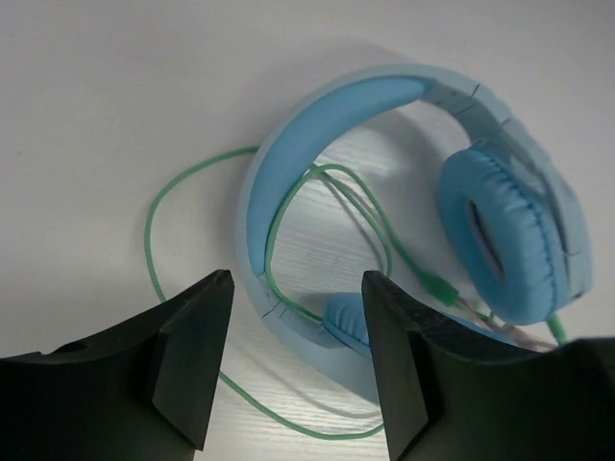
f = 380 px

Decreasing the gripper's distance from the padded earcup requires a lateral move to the right.
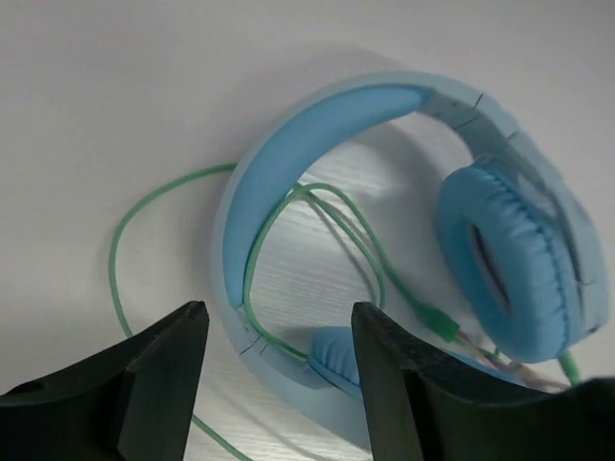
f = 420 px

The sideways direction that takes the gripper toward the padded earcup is right.
